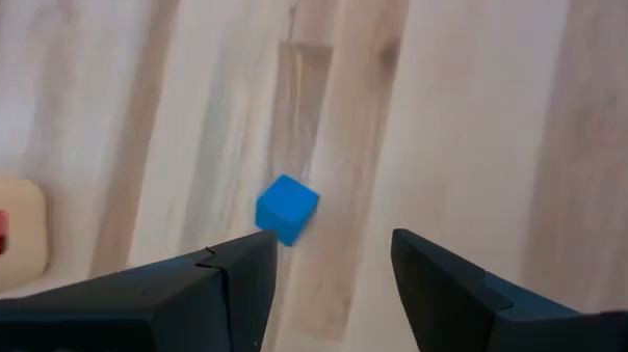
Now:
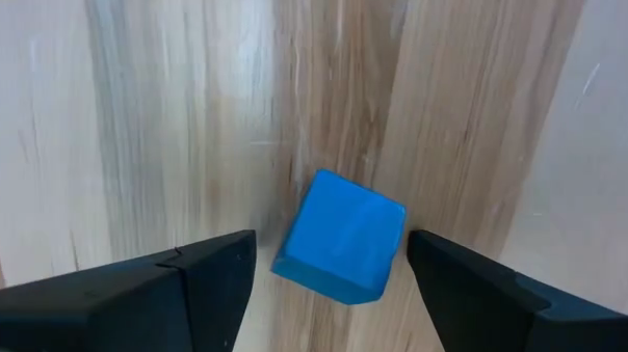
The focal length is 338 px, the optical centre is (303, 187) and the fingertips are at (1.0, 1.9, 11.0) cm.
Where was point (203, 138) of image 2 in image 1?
[238, 155]
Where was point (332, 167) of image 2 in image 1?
[288, 173]
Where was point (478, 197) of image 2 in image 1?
[352, 195]
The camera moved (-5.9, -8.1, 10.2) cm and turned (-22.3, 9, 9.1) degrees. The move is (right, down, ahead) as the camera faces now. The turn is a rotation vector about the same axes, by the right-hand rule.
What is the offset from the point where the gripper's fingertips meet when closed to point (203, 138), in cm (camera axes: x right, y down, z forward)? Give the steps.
In image 1: (238, 155)
Lens distortion: small
Corrected for the turn = (238, 155) rotated by (22.3, -9, -9.1) degrees = (152, 23)
Parallax in y = 23 - 138 = -115 px
Pixels from centre = 23 - 187 = -164 px
Depth = (focal length * move down - pixels from centre * move ahead) / parallax = (338 * (-8.1) - (-164) * 10.2) / (-115) = (-2737.8 - (-1672.8)) / (-115) = -1065 / (-115) = 9.3 cm
Right of the camera = (x - centre x) * depth / focal length = (203 - 303) * 9.3 / 338 = -2.8 cm
Down from the camera = (y - centre y) * depth / focal length = (138 - 187) * 9.3 / 338 = -1.3 cm
Offset = (right, down, depth) - fingertips = (-2.8, -1.3, 9.3) - (1.0, 1.9, 11.0) = (-3.8, -3.2, -1.7) cm
Is that point where the fingertips would close? no
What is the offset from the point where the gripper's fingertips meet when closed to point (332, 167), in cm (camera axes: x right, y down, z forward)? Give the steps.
In image 1: (288, 173)
Lens distortion: small
Corrected for the turn = (288, 173) rotated by (22.3, -9, -9.1) degrees = (216, 38)
Parallax in y = 38 - 167 = -129 px
Pixels from centre = 38 - 187 = -149 px
Depth = (focal length * move down - pixels from centre * move ahead) / parallax = (338 * (-8.1) - (-149) * 10.2) / (-129) = (-2737.8 - (-1519.8)) / (-129) = -1218 / (-129) = 9.4 cm
Right of the camera = (x - centre x) * depth / focal length = (332 - 303) * 9.4 / 338 = 0.8 cm
Down from the camera = (y - centre y) * depth / focal length = (167 - 187) * 9.4 / 338 = -0.6 cm
Offset = (right, down, depth) - fingertips = (0.8, -0.6, 9.4) - (1.0, 1.9, 11.0) = (-0.2, -2.5, -1.6) cm
Is that point where the fingertips would close? no
